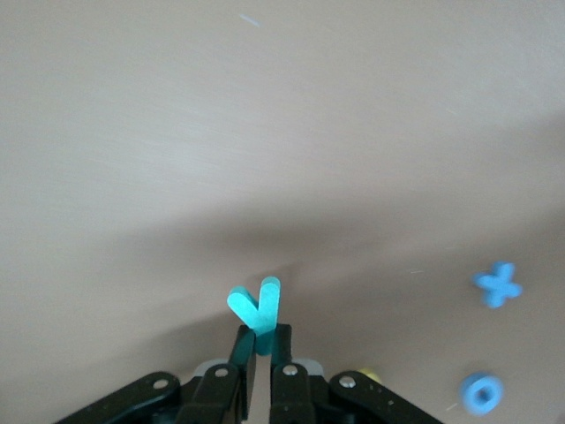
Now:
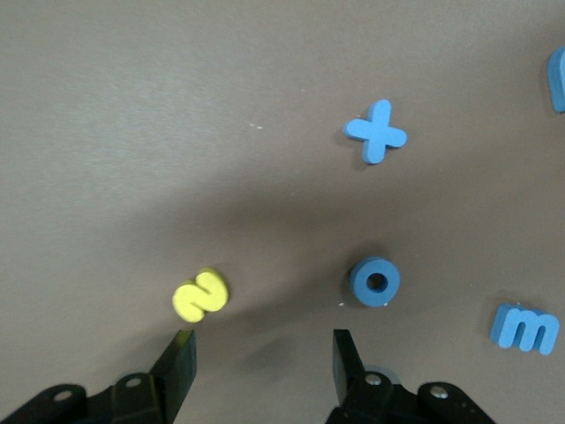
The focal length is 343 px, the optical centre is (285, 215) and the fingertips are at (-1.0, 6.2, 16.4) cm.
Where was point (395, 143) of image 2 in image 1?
[514, 294]
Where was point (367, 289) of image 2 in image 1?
[475, 399]
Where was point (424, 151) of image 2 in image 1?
[531, 300]
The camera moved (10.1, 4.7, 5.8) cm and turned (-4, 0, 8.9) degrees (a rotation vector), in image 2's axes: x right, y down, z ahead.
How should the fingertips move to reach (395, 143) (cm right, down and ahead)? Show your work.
Match in image 1: (514, 294)
Lens distortion: small
Without the rotation = (514, 294) rotated by (4, 0, -8.9) degrees = (519, 233)
Disparity in x = 519 − 395 = 124 px
Pixels from centre = 519 − 285 = 234 px
Depth = (focal length × move right − pixels from centre × move ahead) ÷ disparity = (343 × 10.1 − 234 × 5.8) ÷ 124 = (3464.3 − 1357.2) ÷ 124 = 2107.1 ÷ 124 = 17.0 cm
Right of the camera = (x − centre x) × depth ÷ focal length = (395 − 285) × 17.0 ÷ 343 = 5.5 cm
Down from the camera = (y − centre y) × depth ÷ focal length = (143 − 215) × 17.0 ÷ 343 = -3.6 cm
Offset = (right, down, depth) − fingertips = (5.5, -3.6, 17.0) − (-1.0, 6.2, 16.4) = (6.5, -9.8, 0.6) cm
Between the fingers? no
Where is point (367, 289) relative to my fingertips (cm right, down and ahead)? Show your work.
Match in image 1: (475, 399)
Lens distortion: small
Without the rotation = (475, 399) rotated by (4, 0, -8.9) degrees = (493, 339)
Disparity in x = 493 − 367 = 126 px
Pixels from centre = 493 − 285 = 208 px
Depth = (focal length × move right − pixels from centre × move ahead) ÷ disparity = (343 × 10.1 − 208 × 5.8) ÷ 126 = (3464.3 − 1206.4) ÷ 126 = 2257.9 ÷ 126 = 17.9 cm
Right of the camera = (x − centre x) × depth ÷ focal length = (367 − 285) × 17.9 ÷ 343 = 4.3 cm
Down from the camera = (y − centre y) × depth ÷ focal length = (289 − 215) × 17.9 ÷ 343 = 3.9 cm
Offset = (right, down, depth) − fingertips = (4.3, 3.9, 17.9) − (-1.0, 6.2, 16.4) = (5.3, -2.3, 1.5) cm
Between the fingers? no
